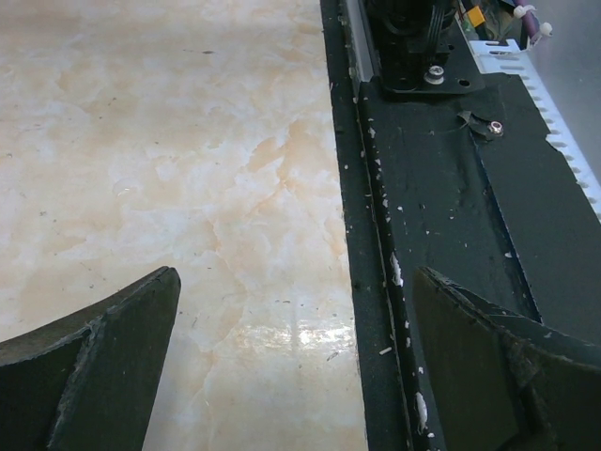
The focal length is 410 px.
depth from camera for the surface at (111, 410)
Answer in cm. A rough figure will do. ~10 cm.
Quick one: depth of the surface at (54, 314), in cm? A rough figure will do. ~18 cm.
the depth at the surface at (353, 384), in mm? ~169 mm.
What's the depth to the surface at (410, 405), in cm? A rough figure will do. ~17 cm.
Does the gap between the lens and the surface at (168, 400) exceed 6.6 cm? Yes.
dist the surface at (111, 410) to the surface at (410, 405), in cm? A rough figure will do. ~12 cm.
